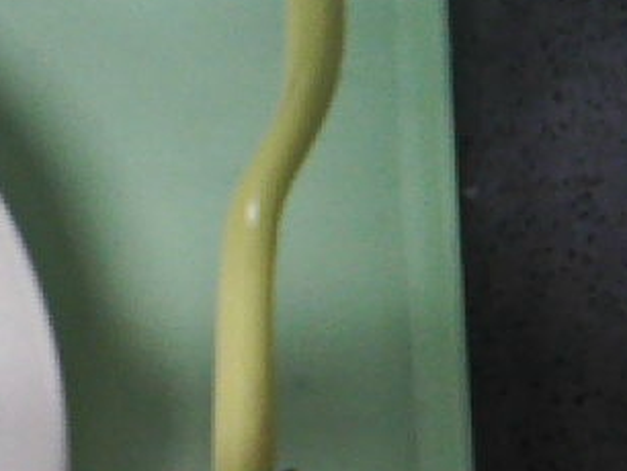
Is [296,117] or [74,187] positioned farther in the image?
[74,187]

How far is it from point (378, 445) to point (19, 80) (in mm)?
108

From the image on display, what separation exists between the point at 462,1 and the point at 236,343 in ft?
0.438

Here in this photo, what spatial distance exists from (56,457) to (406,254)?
8.3 cm

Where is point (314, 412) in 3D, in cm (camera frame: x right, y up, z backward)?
(0.0, -3.7, -20.7)

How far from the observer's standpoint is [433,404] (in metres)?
0.208

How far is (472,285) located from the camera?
8.46 inches

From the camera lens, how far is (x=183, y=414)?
0.206m

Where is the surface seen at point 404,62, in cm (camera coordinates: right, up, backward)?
(1.9, 3.6, -21.8)

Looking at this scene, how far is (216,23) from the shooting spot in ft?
0.712

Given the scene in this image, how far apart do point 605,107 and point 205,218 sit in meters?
0.087

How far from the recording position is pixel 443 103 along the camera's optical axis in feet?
0.692

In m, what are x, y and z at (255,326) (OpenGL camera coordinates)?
(-0.006, -0.010, -0.112)

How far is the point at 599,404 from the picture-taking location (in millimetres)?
213

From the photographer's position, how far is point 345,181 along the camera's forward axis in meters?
0.214

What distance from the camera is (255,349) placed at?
11.1 cm

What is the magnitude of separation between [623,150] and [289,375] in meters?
0.084

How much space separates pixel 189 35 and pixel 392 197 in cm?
5.5

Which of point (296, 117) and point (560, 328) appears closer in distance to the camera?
point (296, 117)

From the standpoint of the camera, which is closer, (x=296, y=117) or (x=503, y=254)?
(x=296, y=117)

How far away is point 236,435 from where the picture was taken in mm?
107
